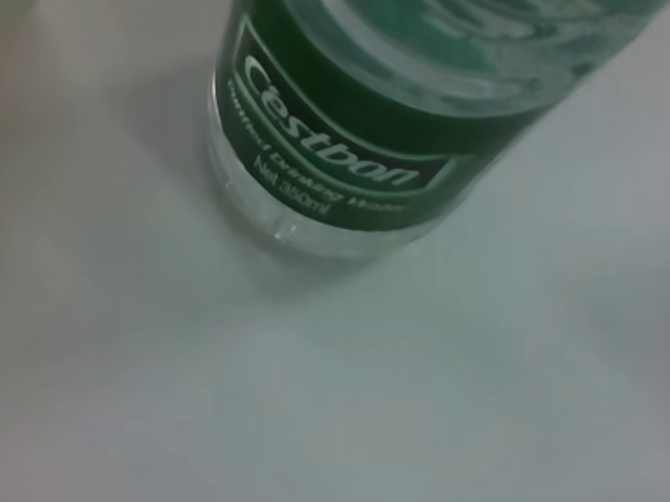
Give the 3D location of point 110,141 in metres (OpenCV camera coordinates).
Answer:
(-0.050, -0.024, 0.216)

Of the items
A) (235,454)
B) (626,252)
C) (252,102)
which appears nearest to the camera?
(252,102)

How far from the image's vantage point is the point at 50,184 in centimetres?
21.0

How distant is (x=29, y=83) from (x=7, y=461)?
0.271ft

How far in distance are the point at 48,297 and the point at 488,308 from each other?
0.098 m

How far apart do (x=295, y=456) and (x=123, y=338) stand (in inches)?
1.74

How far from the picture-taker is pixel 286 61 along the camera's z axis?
15.1 cm

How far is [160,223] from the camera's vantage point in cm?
21.3

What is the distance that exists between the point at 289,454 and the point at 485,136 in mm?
88

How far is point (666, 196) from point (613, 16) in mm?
134

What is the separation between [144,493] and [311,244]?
0.062 meters

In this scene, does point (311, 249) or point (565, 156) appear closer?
point (311, 249)

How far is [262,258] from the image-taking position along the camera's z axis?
0.709 feet

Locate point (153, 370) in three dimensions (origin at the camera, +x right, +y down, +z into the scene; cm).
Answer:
(-3.8, 2.5, 20.4)

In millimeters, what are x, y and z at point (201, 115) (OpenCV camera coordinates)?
(-30, -31, 223)

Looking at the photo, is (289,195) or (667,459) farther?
(667,459)

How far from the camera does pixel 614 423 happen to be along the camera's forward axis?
0.734 ft

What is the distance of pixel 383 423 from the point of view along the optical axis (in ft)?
0.693

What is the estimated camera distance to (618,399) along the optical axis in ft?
0.740

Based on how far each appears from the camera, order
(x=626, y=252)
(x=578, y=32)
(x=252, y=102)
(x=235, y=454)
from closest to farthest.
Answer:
(x=578, y=32)
(x=252, y=102)
(x=235, y=454)
(x=626, y=252)

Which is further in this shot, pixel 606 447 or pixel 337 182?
pixel 606 447

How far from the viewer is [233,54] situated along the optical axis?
0.171 metres

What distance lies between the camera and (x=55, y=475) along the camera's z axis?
0.193m
